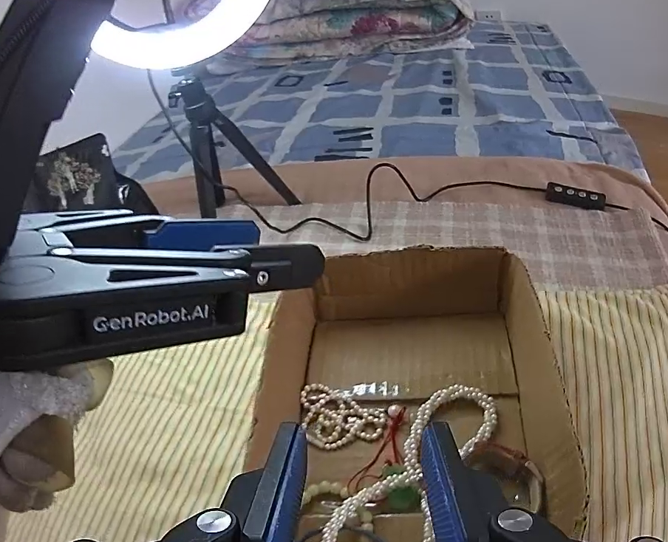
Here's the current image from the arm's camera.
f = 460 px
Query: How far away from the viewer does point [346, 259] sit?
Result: Approximately 33.7 centimetres
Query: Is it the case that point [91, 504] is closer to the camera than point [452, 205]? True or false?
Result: True
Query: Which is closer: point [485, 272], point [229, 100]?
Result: Point [485, 272]
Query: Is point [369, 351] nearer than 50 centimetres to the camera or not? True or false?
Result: True
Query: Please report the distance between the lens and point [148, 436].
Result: Approximately 32.2 centimetres
